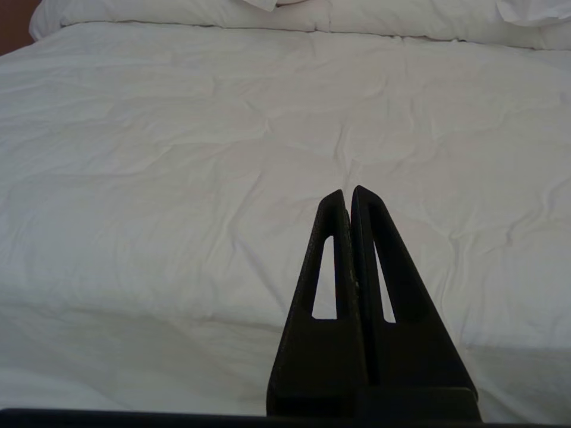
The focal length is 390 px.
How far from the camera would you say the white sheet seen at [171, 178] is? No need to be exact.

About 0.56 metres from the camera.

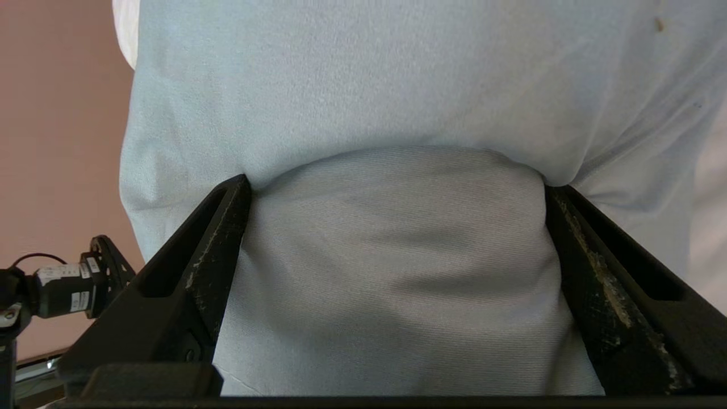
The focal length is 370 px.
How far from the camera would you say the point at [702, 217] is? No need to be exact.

About 0.15 metres from the camera.

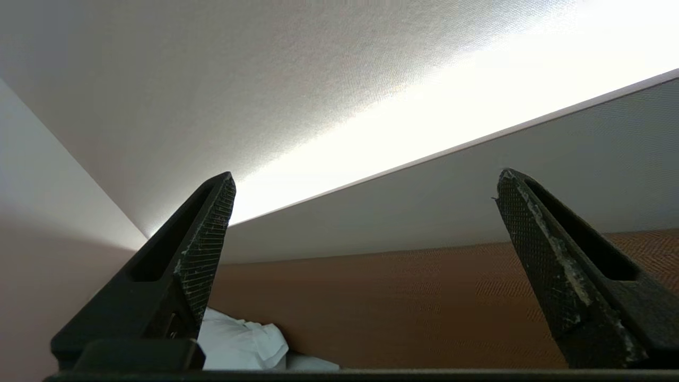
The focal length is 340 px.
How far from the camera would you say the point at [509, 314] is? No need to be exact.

About 0.35 metres from the camera.

